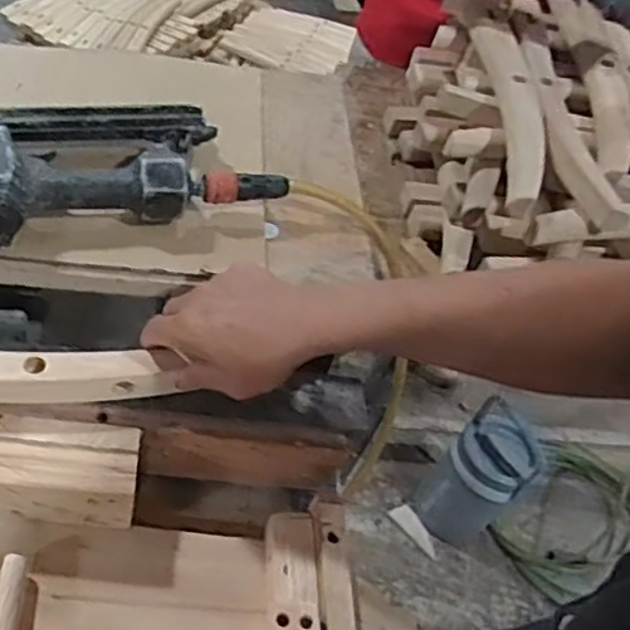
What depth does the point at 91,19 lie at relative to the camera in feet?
6.95

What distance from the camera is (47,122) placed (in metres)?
0.62

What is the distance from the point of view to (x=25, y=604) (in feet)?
1.71

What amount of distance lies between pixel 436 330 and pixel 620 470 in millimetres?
1513

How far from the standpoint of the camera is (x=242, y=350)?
508 millimetres

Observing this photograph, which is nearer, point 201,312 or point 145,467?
point 201,312

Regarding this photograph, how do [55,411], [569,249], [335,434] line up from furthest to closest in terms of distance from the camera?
[569,249] → [335,434] → [55,411]

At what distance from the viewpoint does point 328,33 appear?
8.412ft

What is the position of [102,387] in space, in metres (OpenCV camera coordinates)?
(-0.171, 0.059, 0.560)

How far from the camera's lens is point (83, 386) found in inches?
21.72

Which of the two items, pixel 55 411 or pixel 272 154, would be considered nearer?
pixel 55 411

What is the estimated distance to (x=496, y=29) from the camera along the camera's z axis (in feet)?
3.41

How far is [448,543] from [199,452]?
1161mm

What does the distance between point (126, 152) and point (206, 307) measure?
0.22 meters

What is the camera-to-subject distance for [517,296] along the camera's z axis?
495 millimetres

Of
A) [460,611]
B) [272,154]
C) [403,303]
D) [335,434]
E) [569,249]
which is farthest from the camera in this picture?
[460,611]

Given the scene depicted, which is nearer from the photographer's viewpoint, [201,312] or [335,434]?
[201,312]

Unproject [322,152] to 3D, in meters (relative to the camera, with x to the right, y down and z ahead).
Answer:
(0.002, -0.164, 0.759)

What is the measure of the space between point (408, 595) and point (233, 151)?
1138 mm

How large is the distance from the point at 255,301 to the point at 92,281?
0.15 meters

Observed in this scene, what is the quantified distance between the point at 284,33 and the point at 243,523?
7.018 ft

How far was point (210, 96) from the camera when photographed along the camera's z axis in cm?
76.5

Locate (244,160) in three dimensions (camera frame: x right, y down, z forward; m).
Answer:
(-0.072, -0.150, 0.709)
